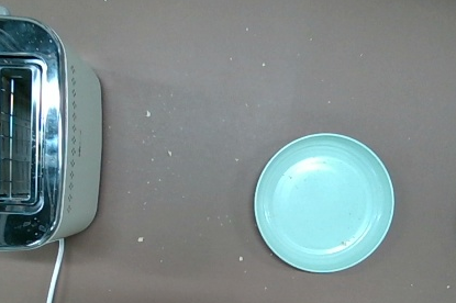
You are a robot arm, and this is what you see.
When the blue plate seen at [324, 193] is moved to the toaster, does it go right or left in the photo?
left

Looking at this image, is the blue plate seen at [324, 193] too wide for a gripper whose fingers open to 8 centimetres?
yes

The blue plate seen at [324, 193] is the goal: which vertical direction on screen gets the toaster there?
down

